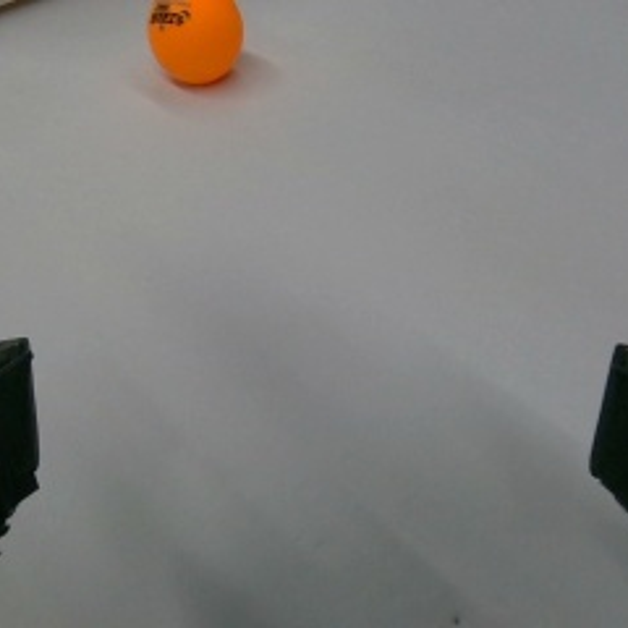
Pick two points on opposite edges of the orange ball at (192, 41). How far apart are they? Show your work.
True span ≈ 3.7 cm
Opposite edges: (150, 41), (242, 41)
Span in pixels = 242 − 150 = 92 px
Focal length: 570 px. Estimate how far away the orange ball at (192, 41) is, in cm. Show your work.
Depth = focal length × true span / span in pixels = 570 × 3.7 / 92 = 22.9 cm
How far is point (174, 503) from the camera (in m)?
0.133
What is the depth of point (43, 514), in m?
0.132
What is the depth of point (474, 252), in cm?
18.0
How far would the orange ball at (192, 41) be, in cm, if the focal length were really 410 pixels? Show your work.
Depth = focal length × true span / span in pixels = 410 × 3.7 / 92 = 16.5 cm
